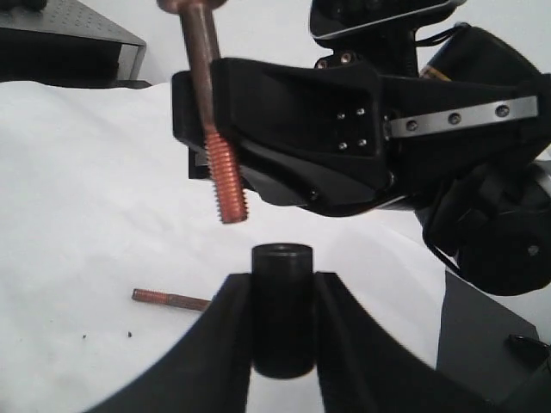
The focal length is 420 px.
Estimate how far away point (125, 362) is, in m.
0.287
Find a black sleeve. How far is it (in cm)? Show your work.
Position in the image: (282, 266)
Opposite edges: (281, 243), (285, 378)
Apparent span = sqrt((285 - 281)^2 + (378 - 243)^2) = 135 px
True span ≈ 3.3 cm
Distance from the camera = focal length * true span / apparent span = 420 * 3.3 / 135 = 10.3 cm
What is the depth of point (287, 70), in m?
0.128
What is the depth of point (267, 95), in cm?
12.3
